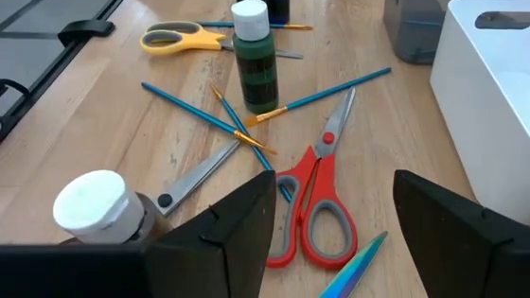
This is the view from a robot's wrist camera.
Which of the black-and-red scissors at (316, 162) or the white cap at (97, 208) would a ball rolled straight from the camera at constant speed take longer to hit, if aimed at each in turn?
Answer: the black-and-red scissors
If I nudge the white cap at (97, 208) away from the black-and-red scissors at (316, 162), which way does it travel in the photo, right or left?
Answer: left
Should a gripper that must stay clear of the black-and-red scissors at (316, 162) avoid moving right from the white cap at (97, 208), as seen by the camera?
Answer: yes
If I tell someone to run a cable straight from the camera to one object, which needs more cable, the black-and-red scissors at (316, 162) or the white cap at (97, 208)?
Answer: the black-and-red scissors
